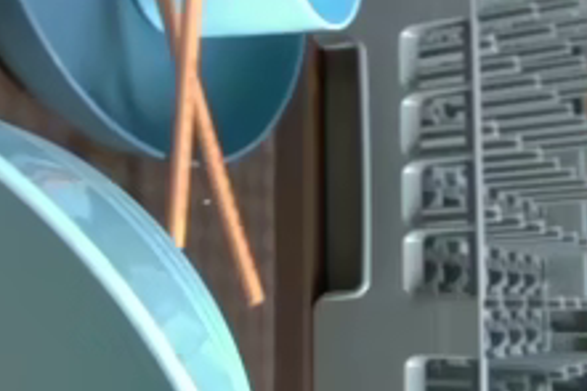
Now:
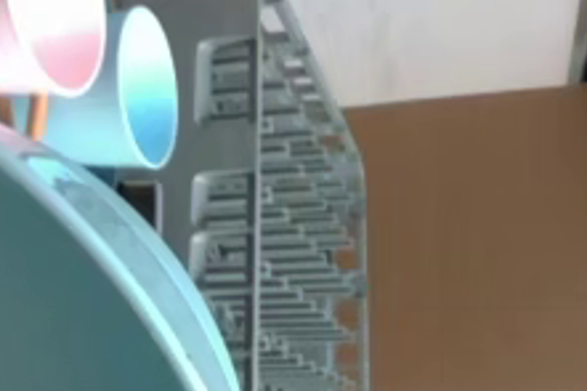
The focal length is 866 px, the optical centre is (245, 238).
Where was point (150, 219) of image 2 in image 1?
[355, 86]
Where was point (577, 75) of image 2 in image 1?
out of view
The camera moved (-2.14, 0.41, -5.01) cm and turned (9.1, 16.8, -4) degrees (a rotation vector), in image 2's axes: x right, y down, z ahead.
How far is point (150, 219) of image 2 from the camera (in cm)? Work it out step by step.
In image 1: (355, 86)
Lens distortion: small
With the camera's turn undone = (355, 86) rotated by (-9.1, -16.8, 4) degrees = (105, 225)
Parallax in x = 105 - 150 = -45 px
Pixels from centre = 105 - 245 = -140 px
Depth = (focal length * move right - pixels from centre * move ahead) / parallax = (866 * (-2.14) - (-140) * (-5.01)) / (-45) = (-1853.24 - 701.4) / (-45) = -2554.64 / (-45) = 56.8 cm
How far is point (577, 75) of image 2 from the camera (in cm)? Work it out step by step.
In image 1: out of view, so can't triangulate
Estimated depth ~ 115.2 cm
